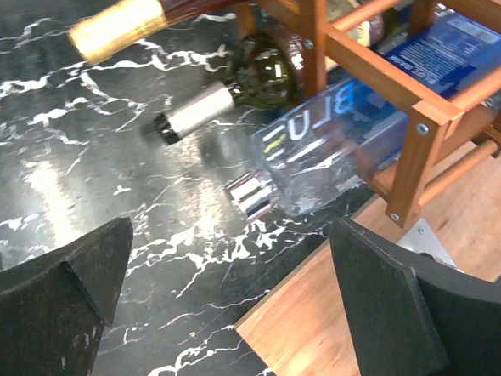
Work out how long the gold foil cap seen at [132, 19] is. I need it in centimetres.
Probably 6.4 cm.
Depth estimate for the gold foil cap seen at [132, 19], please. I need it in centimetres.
25.0 cm, roughly.
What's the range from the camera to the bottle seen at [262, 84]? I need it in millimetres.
Its depth is about 325 mm.
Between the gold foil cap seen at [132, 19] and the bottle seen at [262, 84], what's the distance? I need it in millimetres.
It's about 123 mm.
